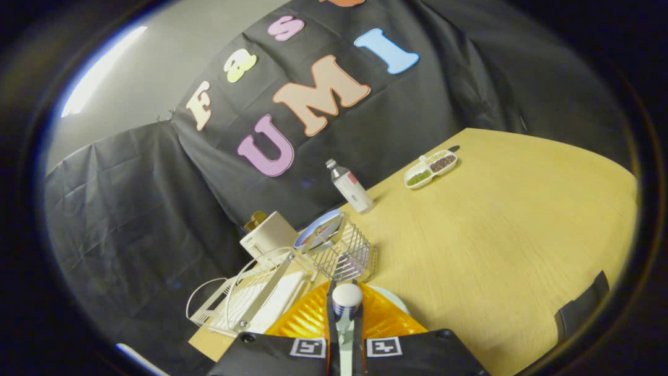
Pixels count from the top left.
Q1. How far does the camera sit from the spot at pixel (461,184)?
a. 21.5cm
b. 33.0cm
A1. b

Q2. depth check: the spot at pixel (470,79) vs the spot at pixel (514,254), which is farther
a. the spot at pixel (470,79)
b. the spot at pixel (514,254)
A2. a

Q3. What depth would a depth sensor at the camera report for the spot at pixel (491,82)?
a. 48.9cm
b. 171.0cm
c. 91.5cm
A3. a

